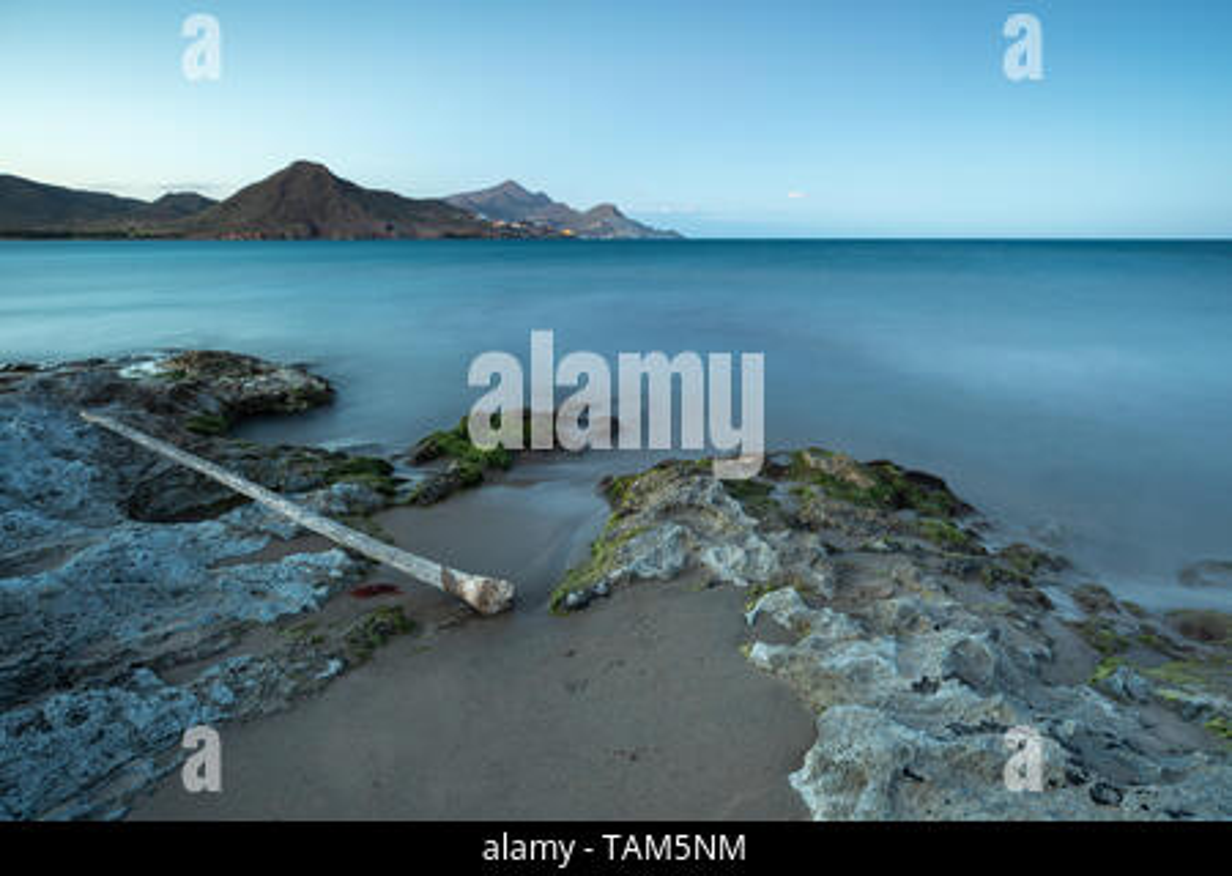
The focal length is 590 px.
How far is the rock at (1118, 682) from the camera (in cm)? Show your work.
Endpoints: (1096, 674), (1150, 693)
Physical size ≈ 36.6 cm
Size in the image = √((1150 - 1096)² + (693 - 674)²) = 57 px
Distance from the camera = focal length × physical size / size in the image = 590 × 36.6 / 57 = 378.8 cm
